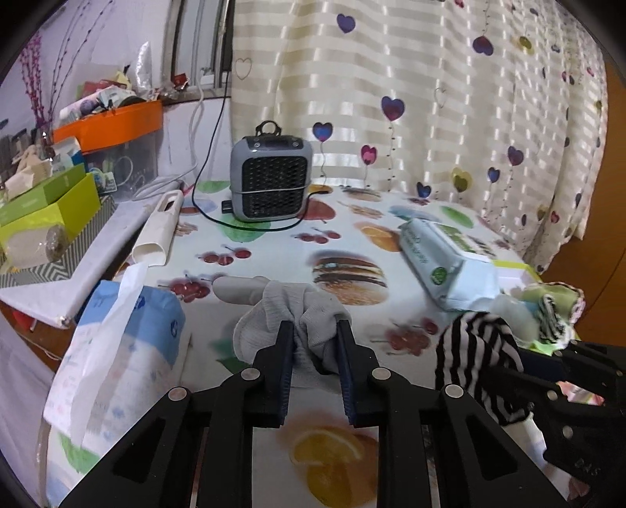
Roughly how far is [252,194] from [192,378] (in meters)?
0.250

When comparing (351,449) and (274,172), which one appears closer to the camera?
(351,449)

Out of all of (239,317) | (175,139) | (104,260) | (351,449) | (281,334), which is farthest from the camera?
(175,139)

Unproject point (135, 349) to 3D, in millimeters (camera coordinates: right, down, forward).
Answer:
(-114, 54, 117)

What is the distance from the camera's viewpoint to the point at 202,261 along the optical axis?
28.4 cm

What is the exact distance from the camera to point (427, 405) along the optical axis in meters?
0.063

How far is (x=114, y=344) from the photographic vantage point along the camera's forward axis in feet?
0.316

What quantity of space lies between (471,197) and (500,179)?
0.152m

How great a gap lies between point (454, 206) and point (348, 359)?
0.630 metres

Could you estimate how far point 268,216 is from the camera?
35.8cm

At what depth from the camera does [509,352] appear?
9.7cm

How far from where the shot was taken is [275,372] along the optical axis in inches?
3.20

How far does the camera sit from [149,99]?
35.3 centimetres

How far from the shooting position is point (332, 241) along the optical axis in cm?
35.0

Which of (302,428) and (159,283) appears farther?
(159,283)

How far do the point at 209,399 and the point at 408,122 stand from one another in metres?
0.643

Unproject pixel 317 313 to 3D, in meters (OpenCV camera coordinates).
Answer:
(0.003, 0.023, 0.114)

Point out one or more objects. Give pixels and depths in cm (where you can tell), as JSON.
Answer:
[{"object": "fruit-print tablecloth", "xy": [274, 254], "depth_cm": 31.0}, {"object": "bunched grey sock", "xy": [292, 313], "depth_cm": 11.8}, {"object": "grey fan heater", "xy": [272, 176], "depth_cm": 31.3}, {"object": "curtain", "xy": [430, 98], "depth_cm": 41.3}, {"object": "tissue pack", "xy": [121, 340]}]
